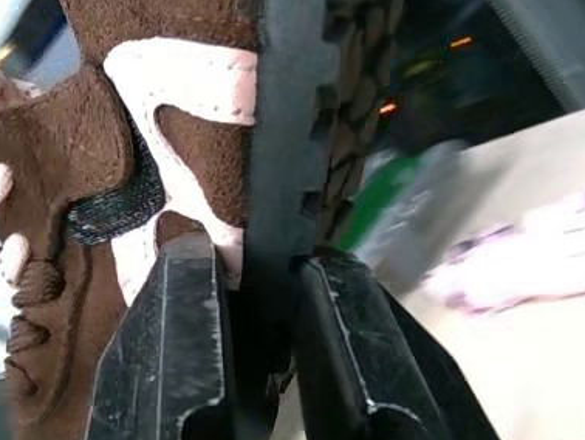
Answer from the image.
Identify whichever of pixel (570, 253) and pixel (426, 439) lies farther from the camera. Pixel (570, 253)
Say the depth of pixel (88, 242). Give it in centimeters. 12.2 cm
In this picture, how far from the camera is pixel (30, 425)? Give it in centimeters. 13.9 cm
